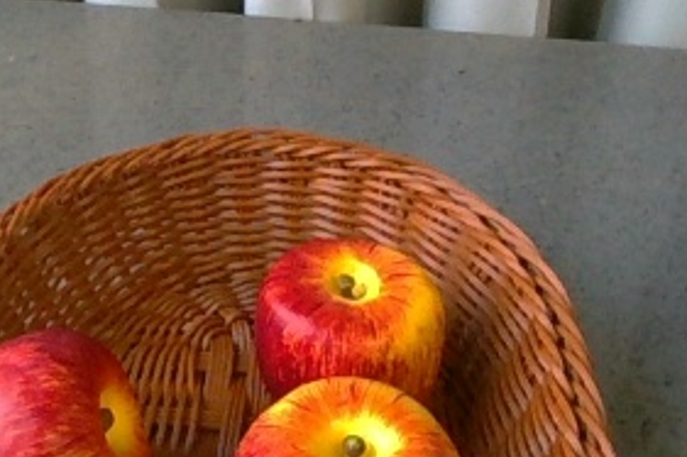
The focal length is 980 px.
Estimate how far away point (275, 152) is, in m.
0.440
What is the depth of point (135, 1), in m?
0.711
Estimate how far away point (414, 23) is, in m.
0.726
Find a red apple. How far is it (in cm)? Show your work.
Location: (345, 306)
Opposite edges: (257, 317), (443, 321)
Span in pixels = √((443 - 257)² + (321 - 317)²) = 186 px
Real span ≈ 6.5 cm
Distance = focal length × real span / span in pixels = 980 × 6.5 / 186 = 34.2 cm
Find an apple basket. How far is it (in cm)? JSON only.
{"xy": [145, 248], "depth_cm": 43.4}
